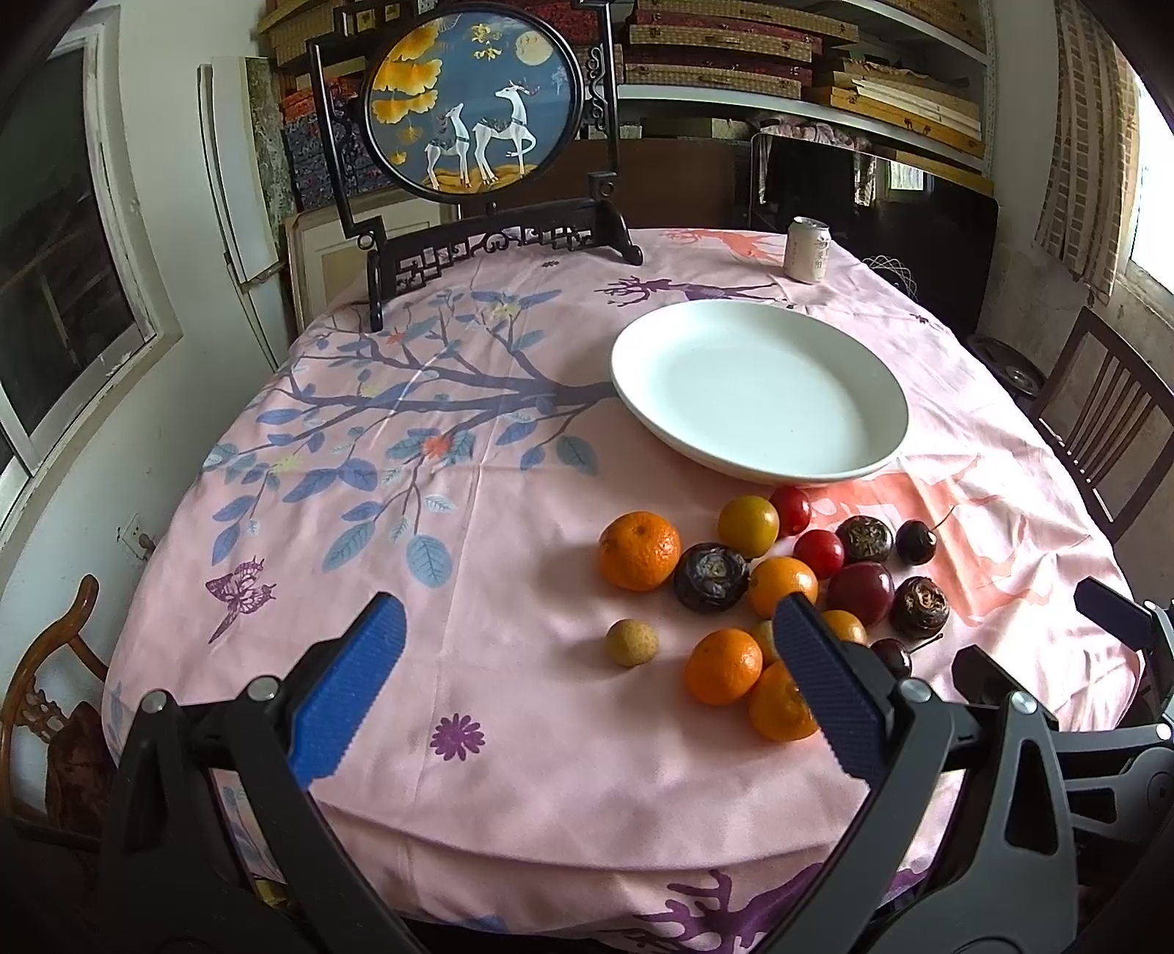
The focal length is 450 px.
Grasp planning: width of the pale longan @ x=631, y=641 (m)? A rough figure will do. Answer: 0.03m
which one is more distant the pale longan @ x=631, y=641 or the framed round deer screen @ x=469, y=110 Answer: The framed round deer screen
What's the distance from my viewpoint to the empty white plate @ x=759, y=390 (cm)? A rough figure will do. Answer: 36cm
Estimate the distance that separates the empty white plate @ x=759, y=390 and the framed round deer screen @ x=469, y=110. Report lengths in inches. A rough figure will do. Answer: 20in
